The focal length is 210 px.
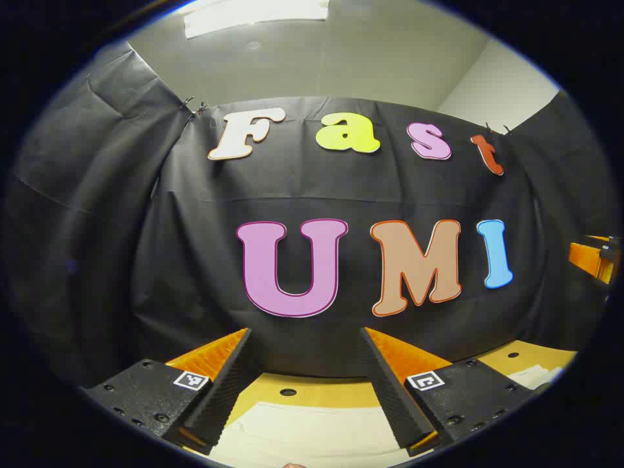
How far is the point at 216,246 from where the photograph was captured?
1.921 feet

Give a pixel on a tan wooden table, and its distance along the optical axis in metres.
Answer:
(316,392), 0.494 metres

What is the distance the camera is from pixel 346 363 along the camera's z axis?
53.0 cm

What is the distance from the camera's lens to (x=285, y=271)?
57.4cm

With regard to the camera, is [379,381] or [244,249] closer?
[379,381]

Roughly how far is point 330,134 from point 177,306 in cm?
90.8

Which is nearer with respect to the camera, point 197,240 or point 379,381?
point 379,381

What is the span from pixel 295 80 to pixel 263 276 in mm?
1705

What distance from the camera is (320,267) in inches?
22.11

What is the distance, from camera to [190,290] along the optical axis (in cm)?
56.5

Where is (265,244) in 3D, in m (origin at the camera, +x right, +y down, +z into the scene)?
(-0.133, 0.035, 0.584)

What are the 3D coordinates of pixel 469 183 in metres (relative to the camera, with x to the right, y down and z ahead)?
(0.642, -0.237, 0.647)

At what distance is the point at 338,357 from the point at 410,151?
88.2 cm

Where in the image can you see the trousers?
(310,432)

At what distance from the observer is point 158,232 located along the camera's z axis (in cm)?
56.0

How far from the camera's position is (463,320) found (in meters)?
0.512

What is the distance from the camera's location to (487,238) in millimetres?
580

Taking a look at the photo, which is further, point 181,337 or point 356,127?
point 356,127

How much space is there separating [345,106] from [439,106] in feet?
5.348
